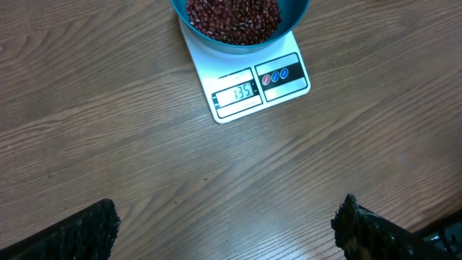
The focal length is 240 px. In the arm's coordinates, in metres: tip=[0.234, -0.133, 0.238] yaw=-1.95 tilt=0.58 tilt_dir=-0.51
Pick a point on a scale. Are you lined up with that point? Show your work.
Scale: at (253, 87)
Going straight down, the gripper lands at: (215, 173)
Gap right in the image ≈ 0.050 m
Gap up in the image ≈ 0.125 m
Image right, in the arm's axes = (cos(yaw), sin(yaw)) = (cos(-1.95), sin(-1.95)) = (-0.370, -0.929)
Image up, in the arm's axes = (-sin(yaw), cos(yaw)) = (0.929, -0.370)
Move = gap right × image right + gap up × image up = 0.050 × (-0.370, -0.929) + 0.125 × (0.929, -0.370) = (0.098, -0.093) m
Goal = tip + move = (0.234, -0.133) + (0.098, -0.093) = (0.332, -0.226) m
Distance to move = √(0.098² + (-0.093)²) = 0.135 m
Lined up (within 0.02 m)? 0.135 ≥ 0.02, so no
